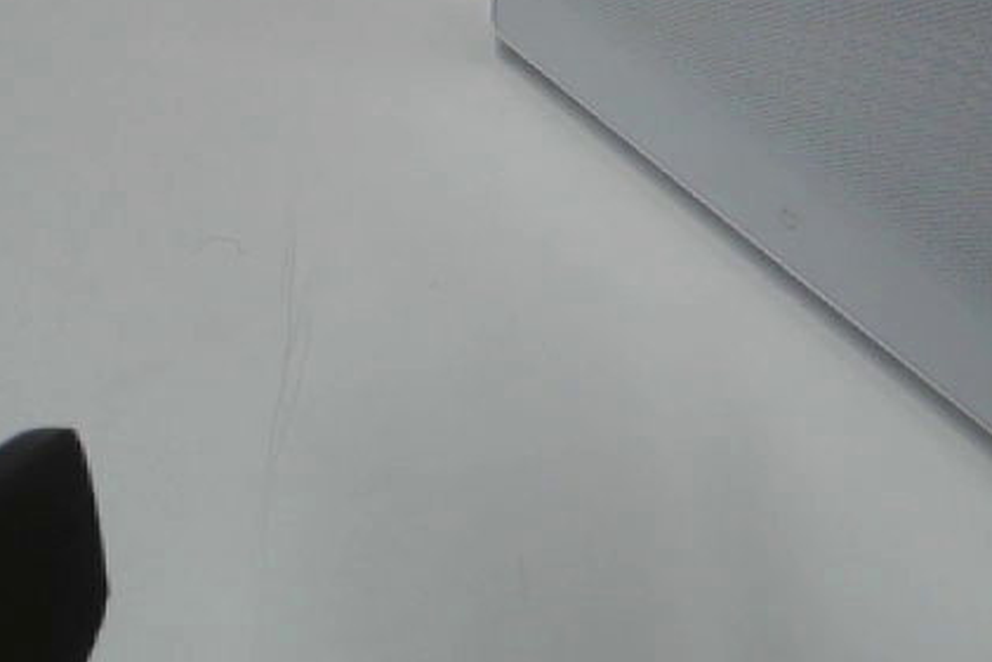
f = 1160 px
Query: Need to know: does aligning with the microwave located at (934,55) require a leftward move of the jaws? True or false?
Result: False
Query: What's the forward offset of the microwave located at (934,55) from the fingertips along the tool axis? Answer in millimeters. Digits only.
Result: 239
